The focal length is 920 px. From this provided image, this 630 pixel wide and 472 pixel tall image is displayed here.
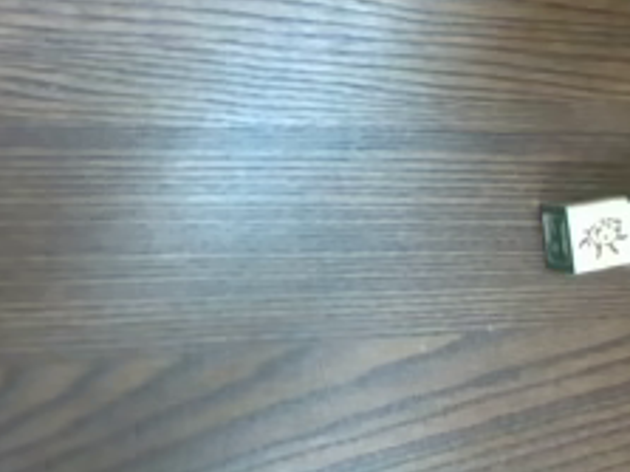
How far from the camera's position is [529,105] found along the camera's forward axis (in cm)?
40.7

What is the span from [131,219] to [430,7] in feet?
0.499

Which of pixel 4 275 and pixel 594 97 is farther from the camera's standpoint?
pixel 594 97

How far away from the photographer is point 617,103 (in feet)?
1.362

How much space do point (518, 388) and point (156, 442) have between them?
158mm

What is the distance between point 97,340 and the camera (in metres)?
0.380

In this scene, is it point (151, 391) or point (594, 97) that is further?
point (594, 97)

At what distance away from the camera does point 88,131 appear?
1.234 feet

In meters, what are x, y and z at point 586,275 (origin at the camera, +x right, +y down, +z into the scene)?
(0.127, 0.018, 0.416)

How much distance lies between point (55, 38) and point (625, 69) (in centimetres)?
24.3

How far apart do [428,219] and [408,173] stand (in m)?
0.021

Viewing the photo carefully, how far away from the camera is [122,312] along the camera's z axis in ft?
1.251

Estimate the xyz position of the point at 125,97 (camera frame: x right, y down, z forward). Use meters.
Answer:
(-0.070, -0.053, 0.378)

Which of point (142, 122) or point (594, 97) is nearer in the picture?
point (142, 122)

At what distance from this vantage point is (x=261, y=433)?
39.3 centimetres

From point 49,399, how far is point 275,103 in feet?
0.479

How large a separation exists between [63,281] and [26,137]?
0.056 metres

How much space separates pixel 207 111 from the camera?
1.258 ft

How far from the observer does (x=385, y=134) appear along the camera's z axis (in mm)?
397

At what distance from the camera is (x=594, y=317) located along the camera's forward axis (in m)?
0.418

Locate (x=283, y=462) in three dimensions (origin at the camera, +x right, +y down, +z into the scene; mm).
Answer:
(-12, 96, 395)
